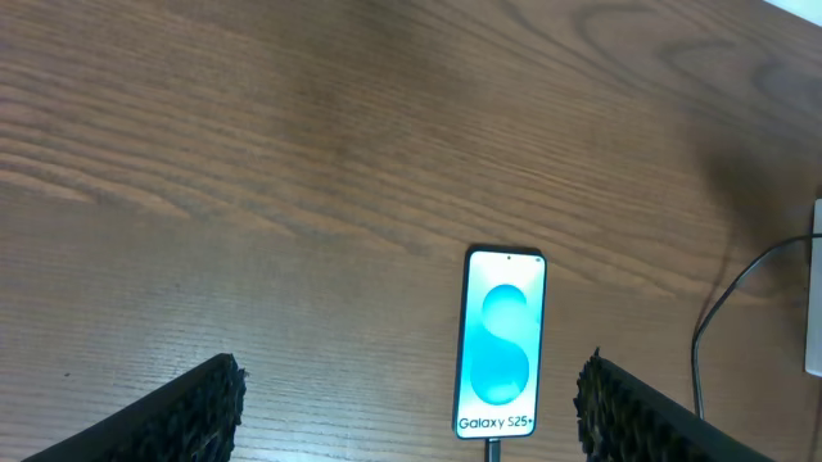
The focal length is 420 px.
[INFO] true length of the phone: 15.7 centimetres.
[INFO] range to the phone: 35.4 centimetres.
